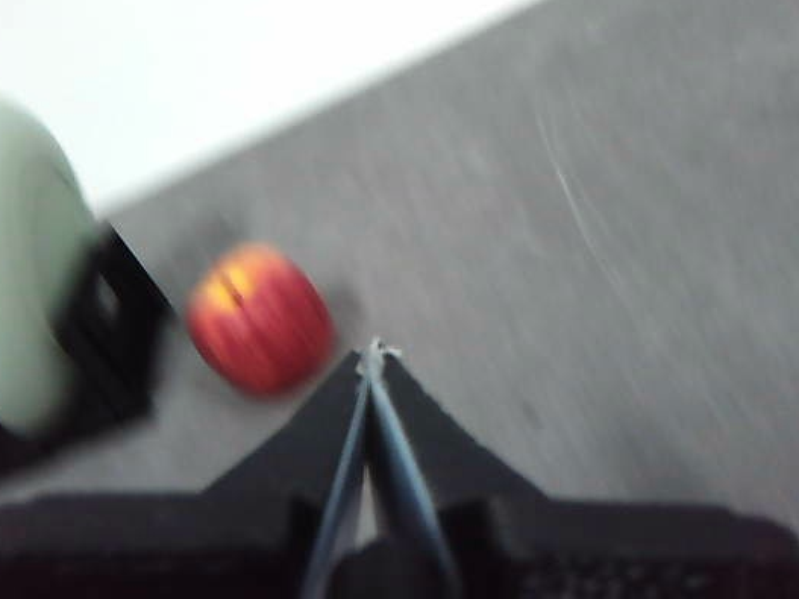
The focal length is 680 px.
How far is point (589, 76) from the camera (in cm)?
54.5
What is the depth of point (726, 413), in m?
0.262
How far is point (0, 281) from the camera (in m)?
0.351
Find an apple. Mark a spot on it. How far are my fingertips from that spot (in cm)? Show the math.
Where the fingertips would meet: at (376, 364), depth ≈ 13.4 cm
Apple: at (260, 322), depth ≈ 35.1 cm
Forward = object depth − fingertip depth = 35.1 − 13.4 = 21.7 cm
Right of the fingertips ≈ -6.0 cm
Down from the fingertips ≈ 2.0 cm
Distance = √(forward² + right² + down²) = √(21.7² + (-6.0)² + 2.0²) = 22.6 cm
